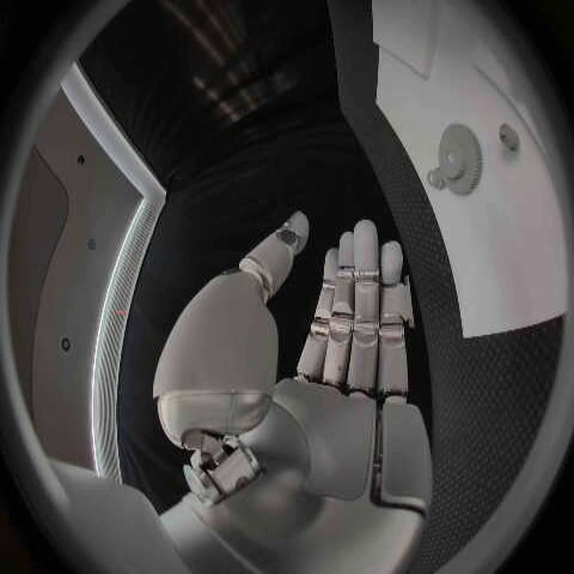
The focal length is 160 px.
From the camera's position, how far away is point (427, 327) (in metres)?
0.220

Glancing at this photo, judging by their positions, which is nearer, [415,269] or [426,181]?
[426,181]

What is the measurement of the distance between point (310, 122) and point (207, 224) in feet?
3.151

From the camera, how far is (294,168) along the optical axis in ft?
2.912

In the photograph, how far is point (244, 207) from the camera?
0.917m

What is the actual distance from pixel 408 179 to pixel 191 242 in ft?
3.895

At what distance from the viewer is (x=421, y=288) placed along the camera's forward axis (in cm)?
23.4

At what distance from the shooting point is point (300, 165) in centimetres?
87.8

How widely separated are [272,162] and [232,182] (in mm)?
309

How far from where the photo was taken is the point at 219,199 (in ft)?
3.385

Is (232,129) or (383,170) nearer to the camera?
(383,170)

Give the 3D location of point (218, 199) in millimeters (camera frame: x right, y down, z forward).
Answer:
(-509, -505, 1038)

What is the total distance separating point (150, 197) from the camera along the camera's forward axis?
4.000 feet

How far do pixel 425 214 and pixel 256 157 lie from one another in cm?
117.7

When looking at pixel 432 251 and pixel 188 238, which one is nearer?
pixel 432 251

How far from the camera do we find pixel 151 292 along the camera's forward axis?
104.4cm

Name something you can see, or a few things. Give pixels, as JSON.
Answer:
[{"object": "gear", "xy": [458, 157]}]

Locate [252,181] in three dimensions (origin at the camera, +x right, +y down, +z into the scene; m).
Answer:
(-0.239, -0.557, 0.970)
